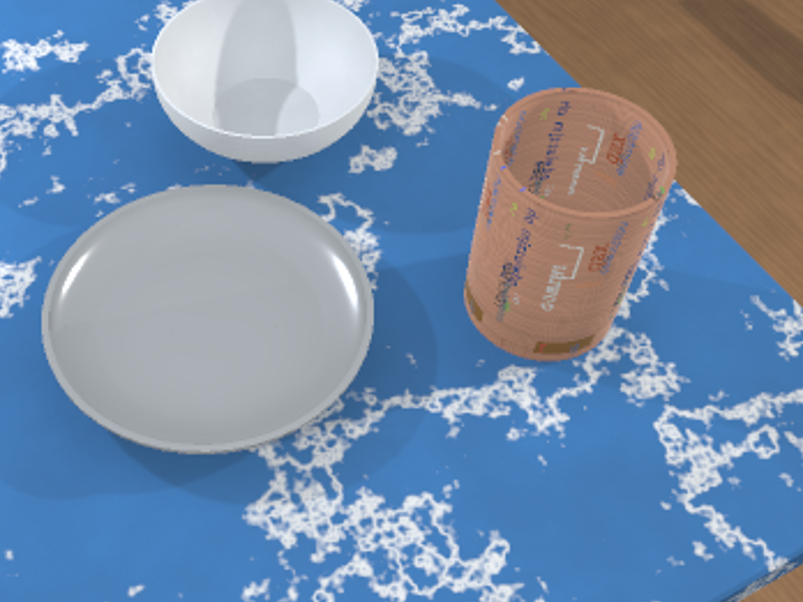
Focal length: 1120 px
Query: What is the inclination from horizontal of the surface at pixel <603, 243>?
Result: approximately 90°
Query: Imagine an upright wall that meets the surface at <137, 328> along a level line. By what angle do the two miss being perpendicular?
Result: approximately 0°
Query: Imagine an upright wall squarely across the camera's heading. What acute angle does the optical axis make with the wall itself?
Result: approximately 38°
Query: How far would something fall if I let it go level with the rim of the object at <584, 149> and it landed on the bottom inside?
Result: approximately 4.2 inches
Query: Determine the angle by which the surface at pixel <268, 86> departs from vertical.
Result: approximately 87°
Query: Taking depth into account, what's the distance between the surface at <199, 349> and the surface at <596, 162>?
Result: approximately 8.5 inches
